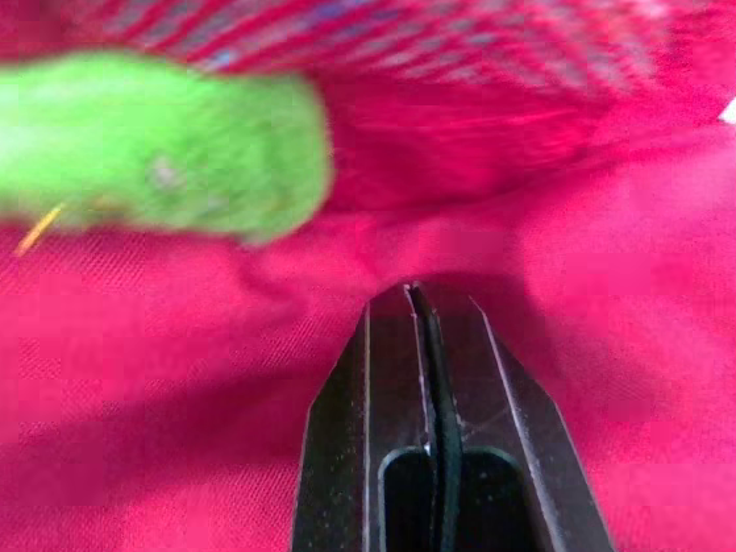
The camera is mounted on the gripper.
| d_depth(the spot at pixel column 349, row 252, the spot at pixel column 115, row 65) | 3.7 cm |
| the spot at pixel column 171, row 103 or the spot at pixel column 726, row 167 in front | The spot at pixel column 171, row 103 |
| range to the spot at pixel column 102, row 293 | 8.1 cm |
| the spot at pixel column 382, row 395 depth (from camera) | 6.2 cm |
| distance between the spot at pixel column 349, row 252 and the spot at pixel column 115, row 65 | 5.0 cm |
